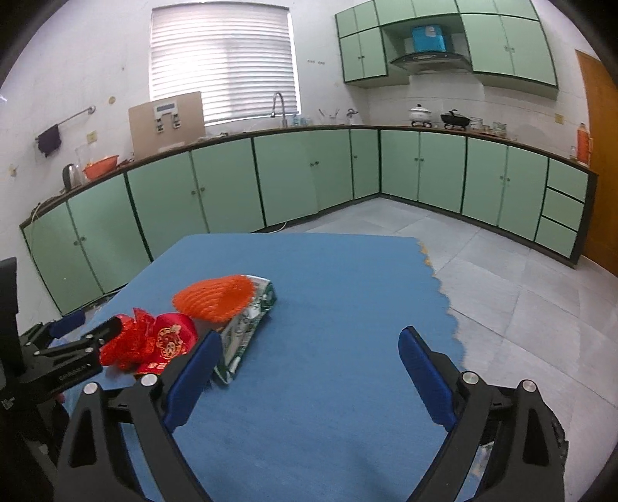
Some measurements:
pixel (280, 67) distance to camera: 1.73 metres.
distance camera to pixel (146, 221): 1.21 metres.
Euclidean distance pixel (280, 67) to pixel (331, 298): 2.46 metres.
